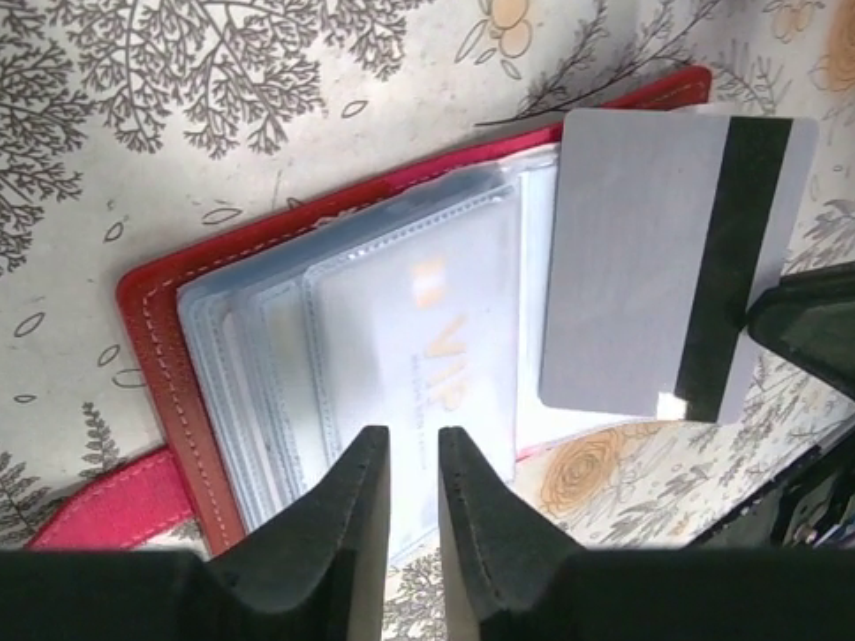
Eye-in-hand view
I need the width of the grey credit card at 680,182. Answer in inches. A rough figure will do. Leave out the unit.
2

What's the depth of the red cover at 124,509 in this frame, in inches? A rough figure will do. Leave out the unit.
6

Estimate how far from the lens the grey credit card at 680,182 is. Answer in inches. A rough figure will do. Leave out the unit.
7

